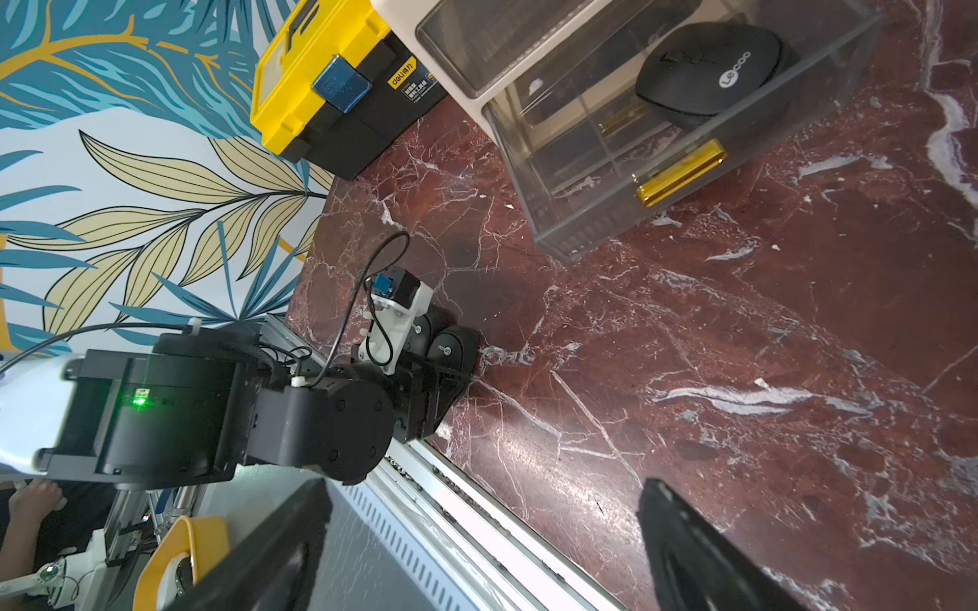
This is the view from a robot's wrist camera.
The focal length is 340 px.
Input: Is the separation between the black mouse located at x=711, y=62 and the tool tip below 0.2 metres?
Output: No
Input: Looking at this frame, how far are the fingertips from the gold handle located at x=708, y=156, in m? Roughly is fine. Digits only.
Output: 0.21
